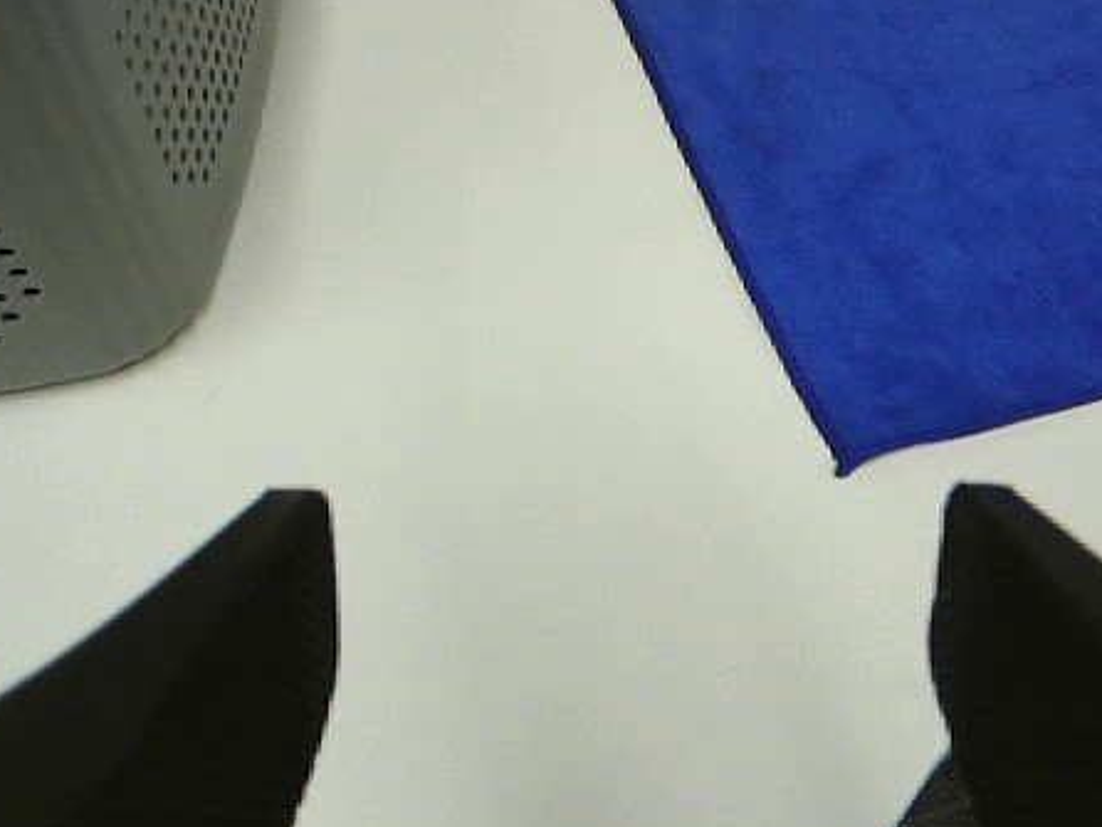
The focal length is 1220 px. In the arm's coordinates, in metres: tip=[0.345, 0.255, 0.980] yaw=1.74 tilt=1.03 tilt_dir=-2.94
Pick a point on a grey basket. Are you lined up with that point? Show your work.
Grey basket: pixel (63, 28)
Spot straight below the gripper: below the image
Offset right in the image ≈ -0.164 m
Offset up in the image ≈ 0.213 m
Image right, in the arm's axes = (cos(yaw), sin(yaw)) = (cos(1.74), sin(1.74)) = (-0.168, 0.986)
Image up, in the arm's axes = (-sin(yaw), cos(yaw)) = (-0.986, -0.168)
Move = offset right * image right + offset up * image up = -0.164 * (-0.168, 0.986) + 0.213 * (-0.986, -0.168) = (-0.182, -0.197) m
Goal = tip + move = (0.345, 0.255) + (-0.182, -0.197) = (0.163, 0.058) m
Distance to move = sqrt((-0.182)^2 + (-0.197)^2) = 0.268 m
Lined up (within 0.02 m)? 0.268 >= 0.02, so no
